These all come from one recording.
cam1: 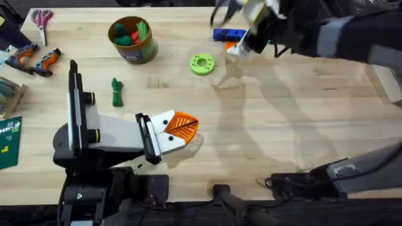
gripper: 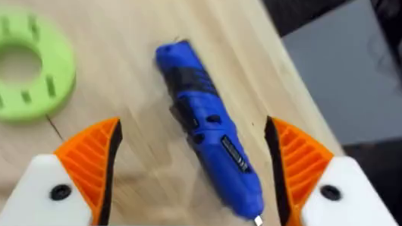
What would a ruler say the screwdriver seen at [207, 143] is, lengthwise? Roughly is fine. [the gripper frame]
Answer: I'd guess 203 mm.
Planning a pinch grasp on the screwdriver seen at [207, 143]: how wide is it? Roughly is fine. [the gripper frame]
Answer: 50 mm, roughly.
